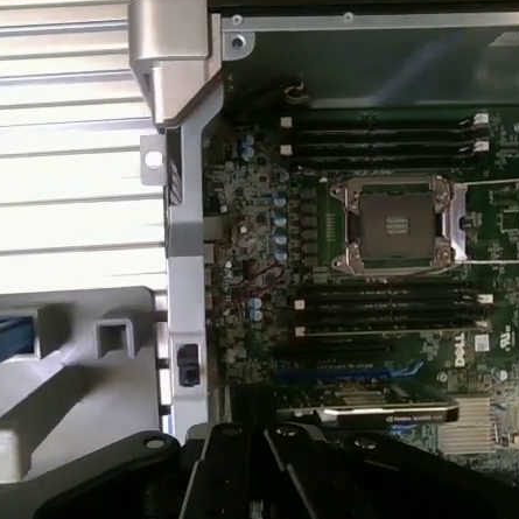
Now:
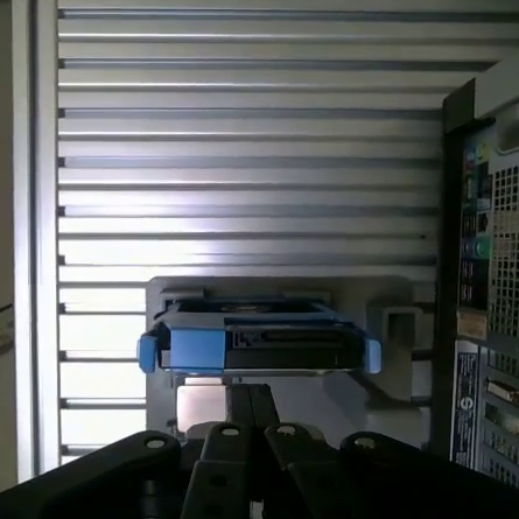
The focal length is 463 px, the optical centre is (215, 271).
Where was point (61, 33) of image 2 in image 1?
out of view
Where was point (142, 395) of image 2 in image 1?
out of view
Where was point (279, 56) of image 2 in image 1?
[3, 74]
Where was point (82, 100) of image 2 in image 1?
out of view
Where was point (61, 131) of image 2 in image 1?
out of view
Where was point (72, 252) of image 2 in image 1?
out of view
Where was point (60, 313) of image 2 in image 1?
out of view
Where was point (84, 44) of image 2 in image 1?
out of view
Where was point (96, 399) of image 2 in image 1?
out of view
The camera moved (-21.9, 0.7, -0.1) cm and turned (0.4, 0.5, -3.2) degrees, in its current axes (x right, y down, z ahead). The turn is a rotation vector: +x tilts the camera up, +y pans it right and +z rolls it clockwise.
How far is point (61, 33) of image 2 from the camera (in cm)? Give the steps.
In image 1: out of view, so can't triangulate
Depth by eye ~ 37.2 cm
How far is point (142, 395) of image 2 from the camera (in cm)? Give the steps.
In image 1: out of view, so can't triangulate
Depth by eye ~ 38.1 cm
